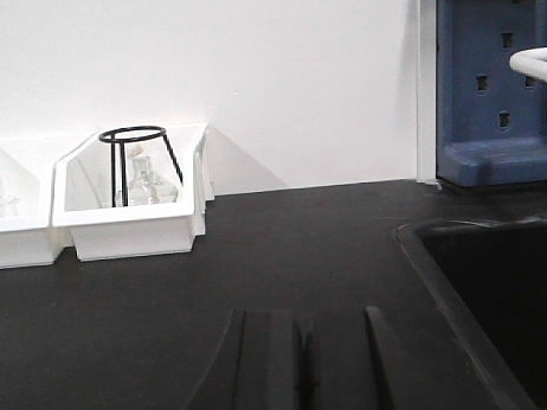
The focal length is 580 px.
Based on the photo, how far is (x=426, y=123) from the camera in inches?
33.90

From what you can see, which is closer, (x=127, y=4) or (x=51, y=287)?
(x=51, y=287)

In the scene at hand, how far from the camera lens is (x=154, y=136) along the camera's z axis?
0.72 m

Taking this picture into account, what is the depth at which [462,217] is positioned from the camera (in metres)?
0.72

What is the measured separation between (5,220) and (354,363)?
2.101 feet

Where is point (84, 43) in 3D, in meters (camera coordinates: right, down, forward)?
(-0.261, -0.225, 0.828)

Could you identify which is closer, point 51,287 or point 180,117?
point 51,287

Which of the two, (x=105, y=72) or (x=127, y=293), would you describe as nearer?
(x=127, y=293)

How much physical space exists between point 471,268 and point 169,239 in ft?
1.18

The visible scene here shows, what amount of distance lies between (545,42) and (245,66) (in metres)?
0.42

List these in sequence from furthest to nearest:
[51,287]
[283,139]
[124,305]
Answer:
[283,139] > [51,287] > [124,305]

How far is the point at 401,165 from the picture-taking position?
0.90m

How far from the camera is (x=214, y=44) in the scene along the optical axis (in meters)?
0.83

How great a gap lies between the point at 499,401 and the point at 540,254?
34.9cm

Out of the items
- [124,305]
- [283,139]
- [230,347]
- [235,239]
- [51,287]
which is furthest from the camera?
[283,139]

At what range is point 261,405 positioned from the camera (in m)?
0.09

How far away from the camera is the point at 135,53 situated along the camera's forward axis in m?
0.83

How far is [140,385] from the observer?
455 mm

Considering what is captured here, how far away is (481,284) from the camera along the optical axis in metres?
0.71

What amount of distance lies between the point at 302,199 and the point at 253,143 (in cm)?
11.7

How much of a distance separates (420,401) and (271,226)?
66.3 cm

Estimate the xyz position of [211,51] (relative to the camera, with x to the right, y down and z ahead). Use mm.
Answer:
(-88, -218, 836)

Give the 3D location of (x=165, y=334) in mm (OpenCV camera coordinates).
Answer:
(-94, 113, 522)
